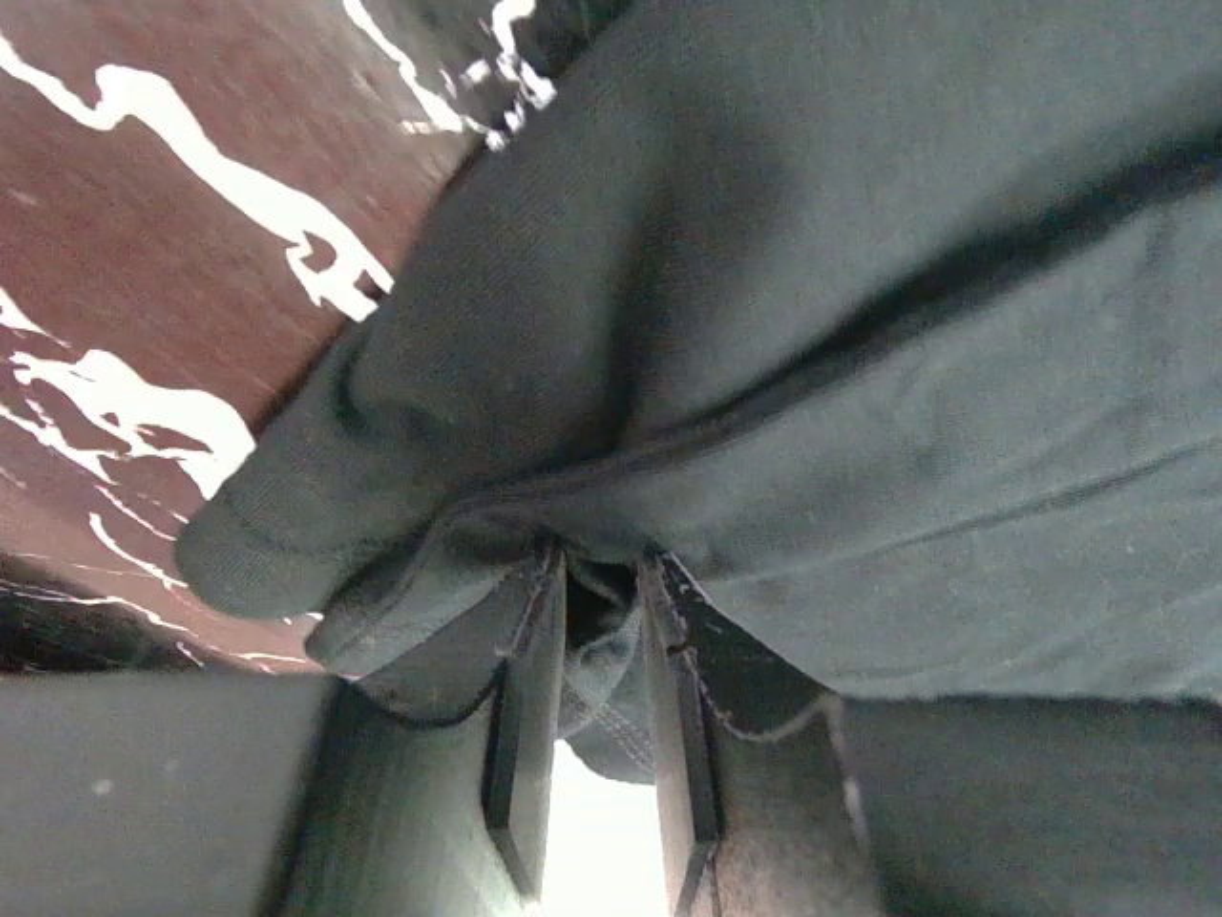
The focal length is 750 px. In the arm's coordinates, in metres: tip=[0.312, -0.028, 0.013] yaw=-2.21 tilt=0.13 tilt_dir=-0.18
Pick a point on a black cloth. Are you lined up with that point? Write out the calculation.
Black cloth: at (829, 310)
Spot straight below the gripper: (604, 562)
Error right in the picture ≈ 0.033 m
Error up in the picture ≈ 0.058 m
Picture right, in the arm's axes = (cos(yaw), sin(yaw)) = (cos(-2.21), sin(-2.21)) = (-0.597, -0.803)
Picture up, in the arm's axes = (-sin(yaw), cos(yaw)) = (0.803, -0.597)
Move = error right × picture right + error up × picture up = 0.033 × (-0.597, -0.803) + 0.058 × (0.803, -0.597) = (0.027, -0.061) m
Target = tip + move = (0.312, -0.028) + (0.027, -0.061) = (0.339, -0.089) m
Length of the move = √(0.027² + (-0.061)²) = 0.067 m
Lined up (within 0.02 m)? 0.067 ≥ 0.02, so no
